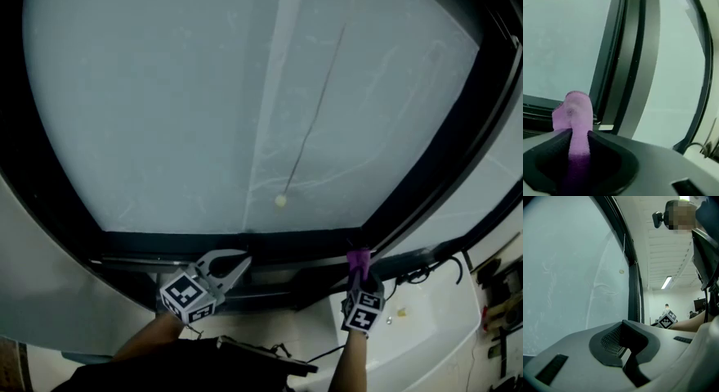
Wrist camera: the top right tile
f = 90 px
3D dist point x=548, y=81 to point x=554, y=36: 113 millimetres
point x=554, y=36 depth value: 142 millimetres
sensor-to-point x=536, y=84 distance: 151 millimetres
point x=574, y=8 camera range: 144 millimetres
